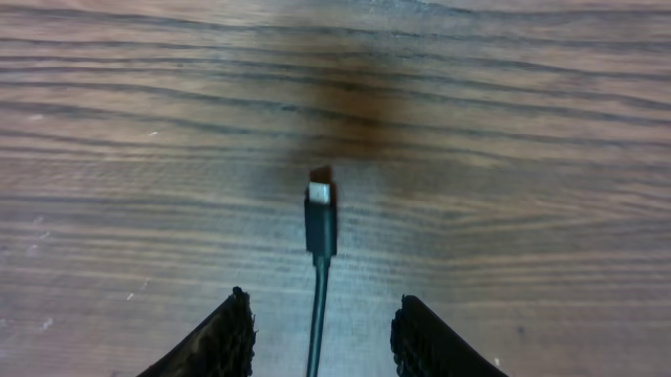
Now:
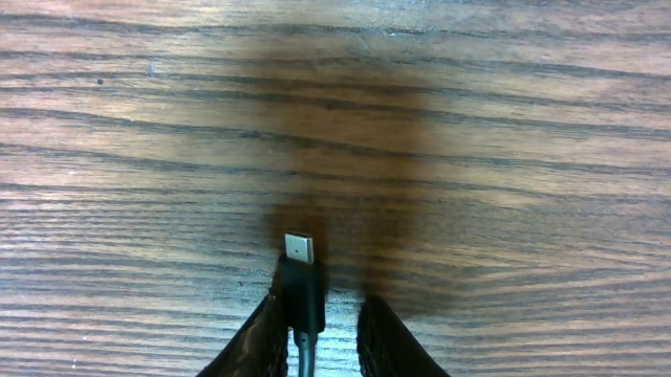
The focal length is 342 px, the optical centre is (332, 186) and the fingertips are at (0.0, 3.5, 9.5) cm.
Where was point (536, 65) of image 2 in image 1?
[500, 61]
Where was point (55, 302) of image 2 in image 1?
[133, 234]
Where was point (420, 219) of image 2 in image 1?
[413, 174]
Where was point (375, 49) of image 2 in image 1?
[384, 47]
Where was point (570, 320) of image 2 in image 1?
[523, 254]
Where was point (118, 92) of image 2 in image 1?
[193, 73]
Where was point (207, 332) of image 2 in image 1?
[248, 260]
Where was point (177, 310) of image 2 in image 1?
[227, 242]
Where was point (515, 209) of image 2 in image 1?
[483, 169]
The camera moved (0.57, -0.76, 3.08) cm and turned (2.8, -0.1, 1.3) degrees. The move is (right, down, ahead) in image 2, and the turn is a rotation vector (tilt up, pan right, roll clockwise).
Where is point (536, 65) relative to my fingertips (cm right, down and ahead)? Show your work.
In image 1: (500, 61)
Lens distortion: small
With the camera's turn undone = (500, 61) rotated by (-2.8, 0.1, -1.3) degrees = (495, 76)
Disparity in x = 495 - 536 = -41 px
Pixels from centre = 495 - 332 = 163 px
Depth = (focal length * move right - pixels from centre * move ahead) / disparity = (342 * 0.57 - 163 * 3.08) / (-41) = (194.94 - 502.04) / (-41) = -307.1 / (-41) = 7.5 cm
Right of the camera = (x - centre x) * depth / focal length = (536 - 332) * 7.5 / 342 = 4.5 cm
Down from the camera = (y - centre y) * depth / focal length = (65 - 186) * 7.5 / 342 = -2.7 cm
Offset = (right, down, depth) - fingertips = (4.5, -2.7, 7.5) - (0.0, 3.5, 9.5) = (4.5, -6.2, -2.0) cm
Would the fingertips close on that exact spot? no
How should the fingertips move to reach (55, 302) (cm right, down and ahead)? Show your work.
In image 1: (133, 234)
Lens distortion: small
With the camera's turn undone = (133, 234) rotated by (-2.8, 0.1, -1.3) degrees = (133, 256)
Disparity in x = 133 - 55 = 78 px
Pixels from centre = 133 - 332 = -199 px
Depth = (focal length * move right - pixels from centre * move ahead) / disparity = (342 * 0.57 - (-199) * 3.08) / 78 = (194.94 - (-612.92)) / 78 = 807.86 / 78 = 10.4 cm
Right of the camera ≈ -8.6 cm
Down from the camera ≈ 3.6 cm
Offset = (right, down, depth) - fingertips = (-8.6, 3.6, 10.4) - (0.0, 3.5, 9.5) = (-8.6, 0.1, 0.9) cm
Would the fingertips close on that exact spot? no
